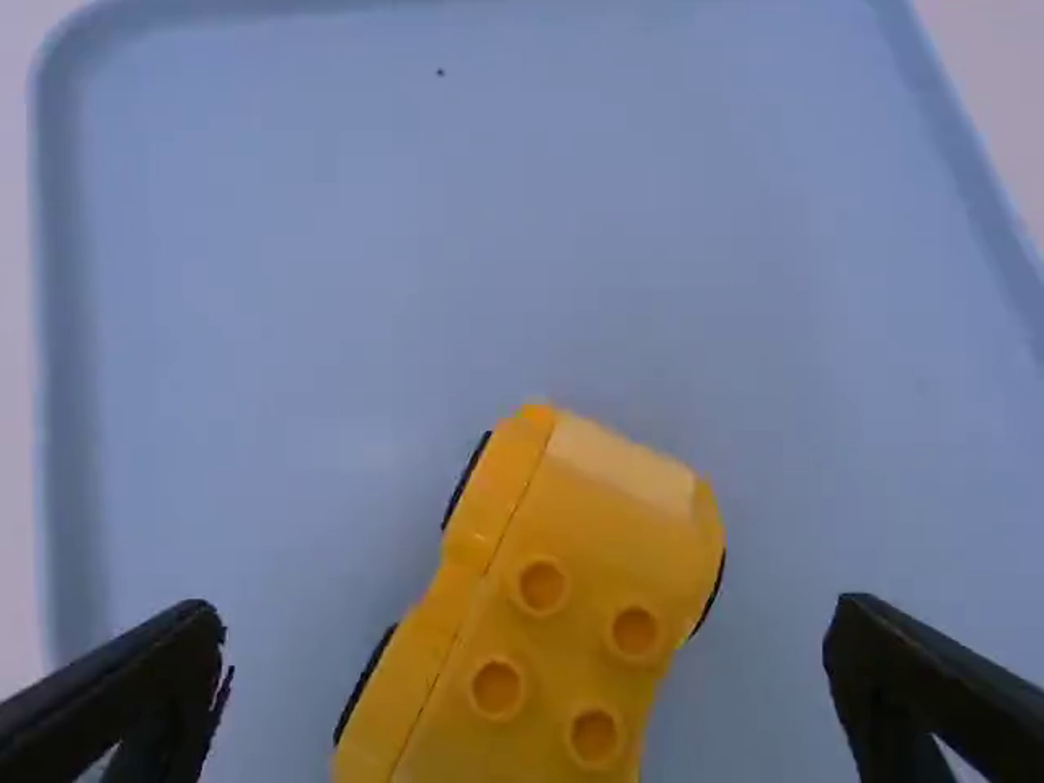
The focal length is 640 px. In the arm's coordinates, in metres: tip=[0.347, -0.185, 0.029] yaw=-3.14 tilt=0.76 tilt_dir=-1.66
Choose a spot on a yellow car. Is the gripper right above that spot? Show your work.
Yellow car: at (563, 654)
Where the gripper would land: (520, 628)
Gap right in the image ~ 0.008 m
Gap up in the image ~ -0.004 m
Image right, in the arm's axes = (cos(yaw), sin(yaw)) = (cos(-3.14), sin(-3.14)) = (-1.000, -0.002)
Image up, in the arm's axes = (-sin(yaw), cos(yaw)) = (0.002, -1.000)
Move = gap right * image right + gap up * image up = 0.008 * (-1.000, -0.002) + (-0.004) * (0.002, -1.000) = (-0.008, 0.004) m
Target = tip + move = (0.347, -0.185) + (-0.008, 0.004) = (0.339, -0.181) m
Length of the move = sqrt((-0.008)**2 + 0.004**2) = 0.009 m
Lined up (within 0.02 m)? 0.009 < 0.02, so yes
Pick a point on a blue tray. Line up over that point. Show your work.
Blue tray: at (328, 245)
Where the gripper would land: (520, 628)
Gap right in the image ~ -0.052 m
Gap up in the image ~ 0.103 m
Image right, in the arm's axes = (cos(yaw), sin(yaw)) = (cos(-3.14), sin(-3.14)) = (-1.000, -0.002)
Image up, in the arm's axes = (-sin(yaw), cos(yaw)) = (0.002, -1.000)
Move = gap right * image right + gap up * image up = -0.052 * (-1.000, -0.002) + 0.103 * (0.002, -1.000) = (0.052, -0.103) m
Target = tip + move = (0.347, -0.185) + (0.052, -0.103) = (0.399, -0.288) m
Length of the move = sqrt(0.052**2 + (-0.103)**2) = 0.115 m
Lined up before the move (within 0.02 m)? 0.115 >= 0.02, so no
